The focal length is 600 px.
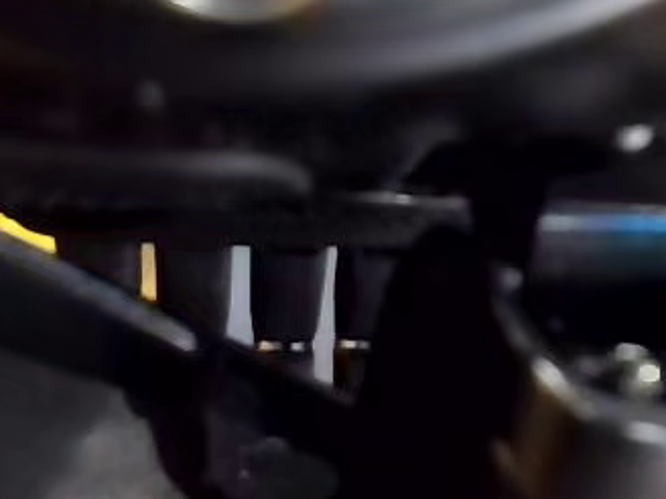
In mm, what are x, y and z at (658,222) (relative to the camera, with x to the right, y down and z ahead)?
(26, -2, 54)

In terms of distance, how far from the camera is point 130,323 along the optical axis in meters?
0.070

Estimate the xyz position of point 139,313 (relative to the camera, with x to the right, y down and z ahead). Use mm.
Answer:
(-24, 8, 72)

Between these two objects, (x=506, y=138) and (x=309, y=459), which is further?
(x=309, y=459)

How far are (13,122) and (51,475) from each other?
5.8cm

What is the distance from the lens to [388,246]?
8.4cm

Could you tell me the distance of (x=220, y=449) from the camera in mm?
76

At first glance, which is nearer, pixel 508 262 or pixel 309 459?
pixel 508 262

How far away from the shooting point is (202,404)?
2.81 inches

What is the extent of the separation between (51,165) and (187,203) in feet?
0.044

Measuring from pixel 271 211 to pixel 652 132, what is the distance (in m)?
0.034

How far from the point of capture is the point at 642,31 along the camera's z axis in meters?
0.055

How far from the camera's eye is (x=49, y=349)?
0.238 ft

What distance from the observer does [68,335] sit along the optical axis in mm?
72

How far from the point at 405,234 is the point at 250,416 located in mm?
28

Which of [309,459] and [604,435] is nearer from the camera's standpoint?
[604,435]

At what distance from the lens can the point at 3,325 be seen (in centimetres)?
7.0

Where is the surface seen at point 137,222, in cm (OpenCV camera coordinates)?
(-2.3, -0.3, 6.9)

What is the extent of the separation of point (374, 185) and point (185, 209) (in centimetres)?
1.9

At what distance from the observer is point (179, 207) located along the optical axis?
0.061m

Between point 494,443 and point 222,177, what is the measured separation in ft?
0.102
